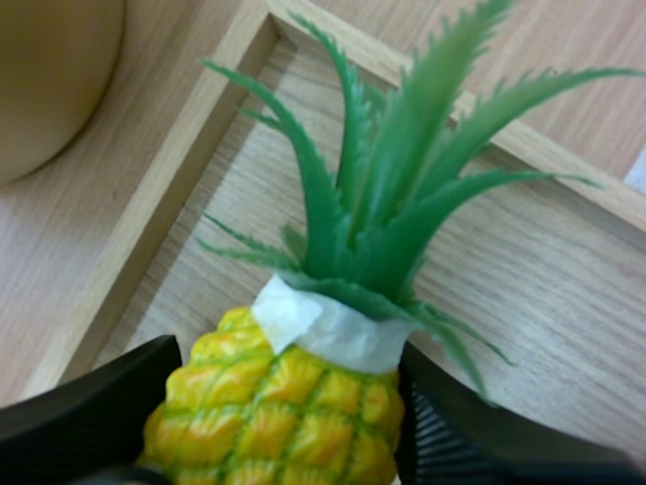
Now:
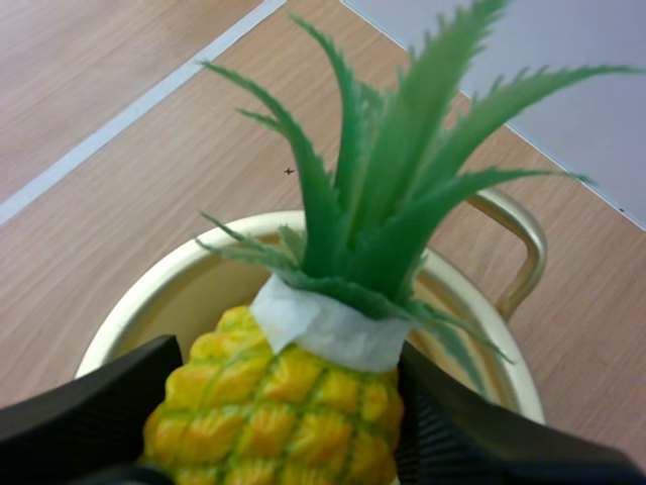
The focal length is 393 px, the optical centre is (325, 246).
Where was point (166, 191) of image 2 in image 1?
out of view
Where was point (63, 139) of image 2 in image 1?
out of view
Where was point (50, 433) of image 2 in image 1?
on the gripper
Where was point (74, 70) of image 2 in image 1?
out of view
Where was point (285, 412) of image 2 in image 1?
moved
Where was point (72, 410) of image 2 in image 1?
on the gripper
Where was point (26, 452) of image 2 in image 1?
on the gripper
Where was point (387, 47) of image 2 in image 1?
out of view
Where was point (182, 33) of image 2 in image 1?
out of view
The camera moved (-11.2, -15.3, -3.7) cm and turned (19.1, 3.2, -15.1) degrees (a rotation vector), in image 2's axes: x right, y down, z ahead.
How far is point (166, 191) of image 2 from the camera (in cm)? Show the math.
Same point in image 1: out of view, so can't triangulate
Depth by eye ≈ 23.5 cm
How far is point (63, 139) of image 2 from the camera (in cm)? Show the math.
Same point in image 1: out of view, so can't triangulate
Depth by eye ≈ 24.8 cm
